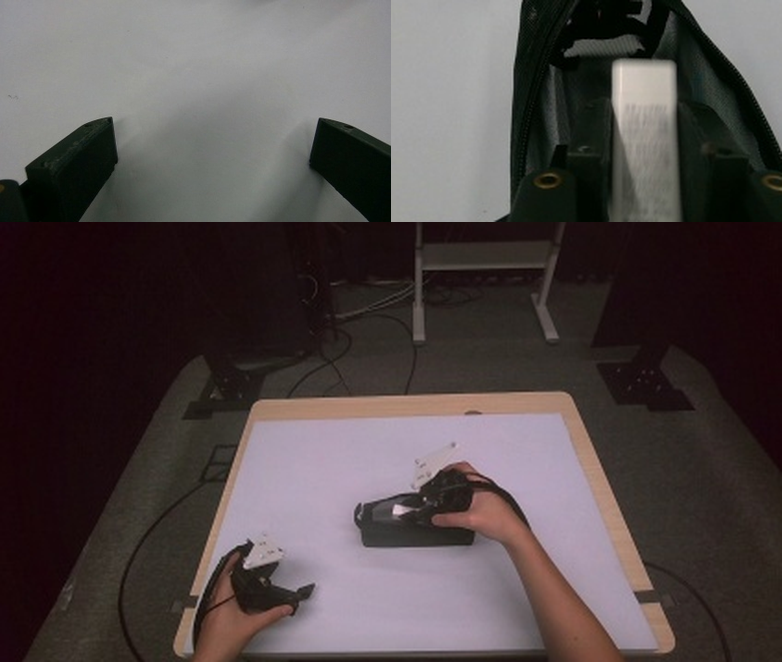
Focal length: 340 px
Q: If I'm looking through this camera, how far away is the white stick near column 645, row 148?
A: I'd estimate 9.3 centimeters.
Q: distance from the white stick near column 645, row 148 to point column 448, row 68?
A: Estimated: 14.7 centimeters.
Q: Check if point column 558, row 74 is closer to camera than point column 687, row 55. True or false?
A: False
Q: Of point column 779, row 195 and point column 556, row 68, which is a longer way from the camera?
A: Point column 556, row 68, I'd say.
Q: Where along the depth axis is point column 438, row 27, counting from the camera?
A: Maybe 21.1 centimeters.
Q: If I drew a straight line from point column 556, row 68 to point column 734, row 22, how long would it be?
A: About 11.4 centimeters apart.
